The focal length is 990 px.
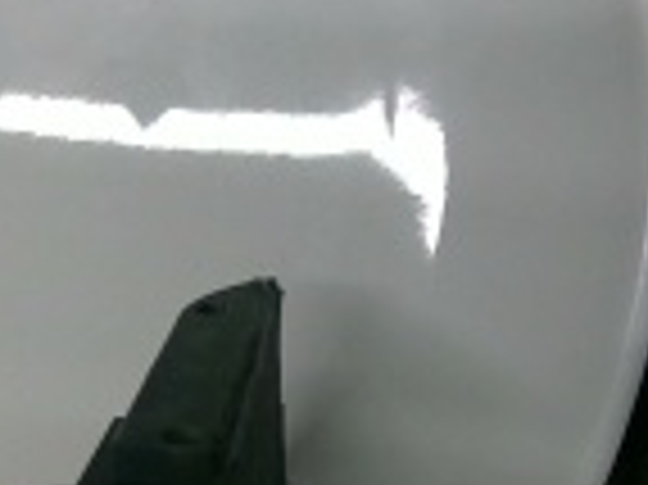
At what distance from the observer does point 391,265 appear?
0.10 meters

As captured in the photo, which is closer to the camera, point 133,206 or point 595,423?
point 595,423

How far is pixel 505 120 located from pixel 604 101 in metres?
0.01

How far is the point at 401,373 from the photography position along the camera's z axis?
9.6 centimetres

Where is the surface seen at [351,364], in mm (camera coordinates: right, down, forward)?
(3, 12, 99)

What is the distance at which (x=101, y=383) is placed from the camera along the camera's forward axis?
0.379 feet

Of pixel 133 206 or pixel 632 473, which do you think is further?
pixel 133 206

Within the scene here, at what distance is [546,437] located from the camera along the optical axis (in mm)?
87

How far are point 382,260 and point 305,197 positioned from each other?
15mm

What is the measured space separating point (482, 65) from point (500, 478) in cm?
4.1

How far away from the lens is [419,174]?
10.4cm

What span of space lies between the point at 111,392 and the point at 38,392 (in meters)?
0.01

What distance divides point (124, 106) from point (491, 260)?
0.200ft

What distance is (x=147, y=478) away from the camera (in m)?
0.07

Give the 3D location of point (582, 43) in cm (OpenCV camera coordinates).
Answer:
(2.5, -1.9, 9.3)

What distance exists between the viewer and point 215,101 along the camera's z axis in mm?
127

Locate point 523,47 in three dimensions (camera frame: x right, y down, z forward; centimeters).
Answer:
(2.0, -1.9, 9.7)

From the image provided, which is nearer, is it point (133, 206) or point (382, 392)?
point (382, 392)

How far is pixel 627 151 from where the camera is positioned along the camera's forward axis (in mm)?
89

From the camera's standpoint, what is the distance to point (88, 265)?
0.411ft
